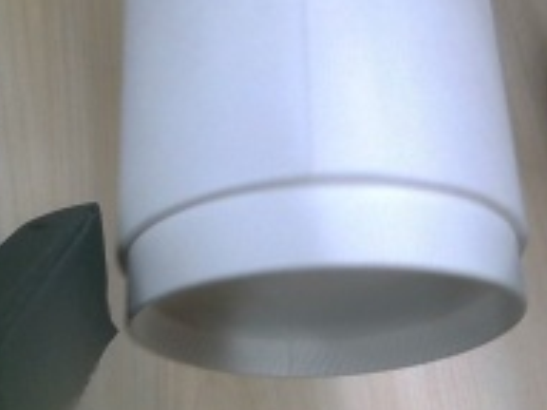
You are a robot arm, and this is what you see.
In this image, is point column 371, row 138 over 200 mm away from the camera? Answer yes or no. no
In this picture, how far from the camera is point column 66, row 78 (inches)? From the lens, point column 66, row 78 is about 9.5 in away.
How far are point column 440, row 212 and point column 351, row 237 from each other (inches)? The vector from point column 440, row 212 to point column 351, row 237 has a length of 0.9 in.
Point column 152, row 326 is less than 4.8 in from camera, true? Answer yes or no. yes
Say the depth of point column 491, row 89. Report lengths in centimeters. The camera is separated from point column 491, row 89 by 10.6 cm.
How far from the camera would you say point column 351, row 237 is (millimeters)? The distance from the camera to point column 351, row 237 is 76 mm.
